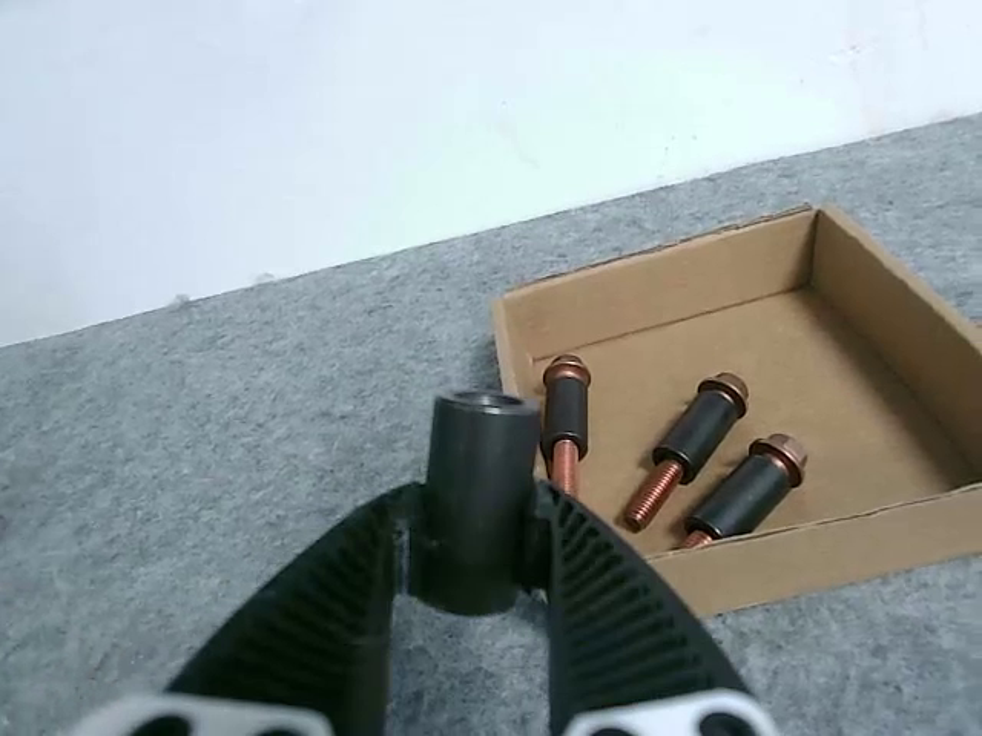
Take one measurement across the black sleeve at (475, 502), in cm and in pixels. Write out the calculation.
True span ≈ 1.9 cm
Edges: (423, 496), (528, 509)
Span in the image = √((528 - 423)² + (509 - 496)²) = 106 px
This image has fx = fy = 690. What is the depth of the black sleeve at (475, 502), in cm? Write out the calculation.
Distance = focal length × true span / span in the image = 690 × 1.9 / 106 = 12.4 cm
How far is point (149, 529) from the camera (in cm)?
30.6
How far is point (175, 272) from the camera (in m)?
0.467
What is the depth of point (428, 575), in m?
0.123
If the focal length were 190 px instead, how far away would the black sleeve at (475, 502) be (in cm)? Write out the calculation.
Distance = focal length × true span / span in the image = 190 × 1.9 / 106 = 3.4 cm
